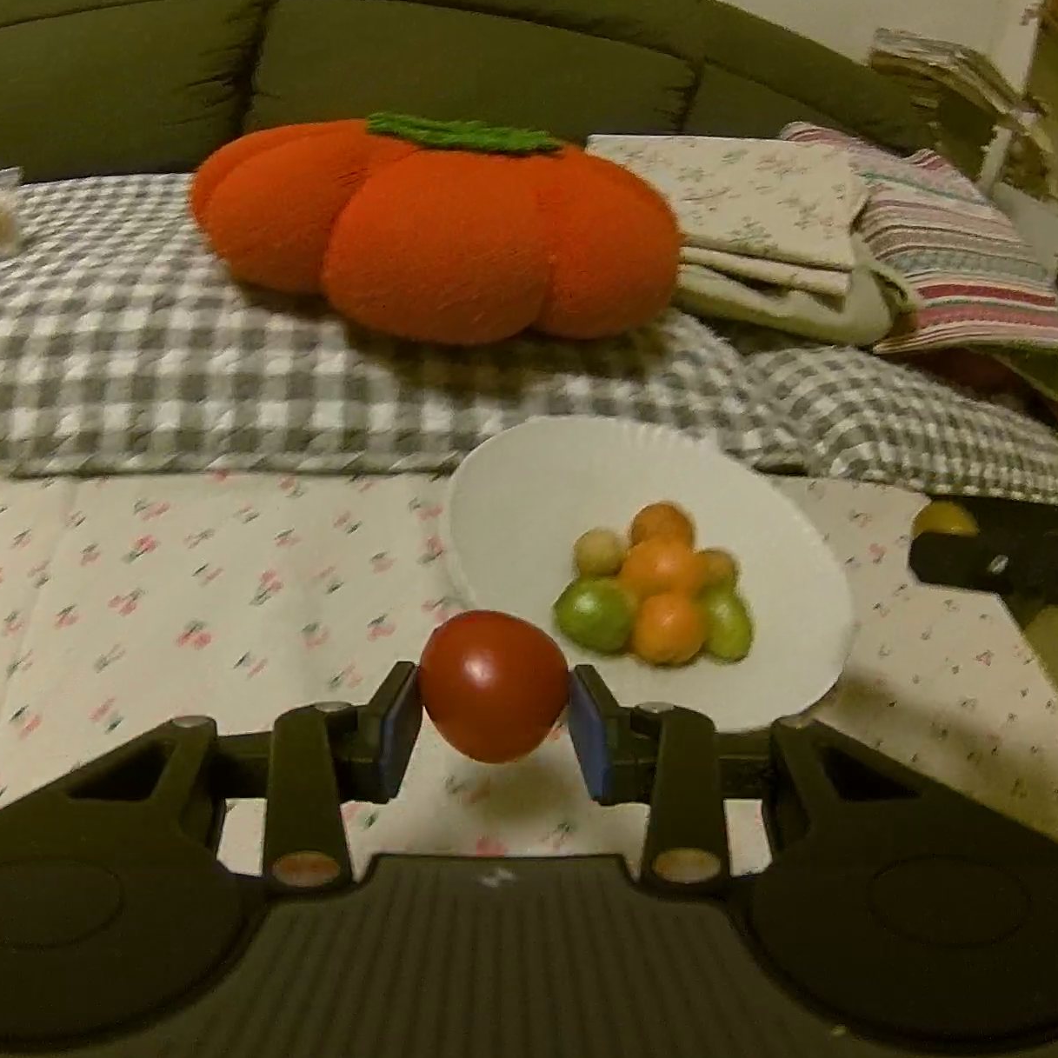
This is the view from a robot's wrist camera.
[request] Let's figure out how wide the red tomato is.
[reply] Around 3.5 centimeters
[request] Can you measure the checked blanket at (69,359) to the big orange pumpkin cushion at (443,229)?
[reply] Around 22.8 centimeters
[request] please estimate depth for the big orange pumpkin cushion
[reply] Around 32.1 centimeters
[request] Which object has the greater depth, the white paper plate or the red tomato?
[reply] The white paper plate
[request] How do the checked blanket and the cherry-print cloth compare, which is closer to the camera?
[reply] The cherry-print cloth
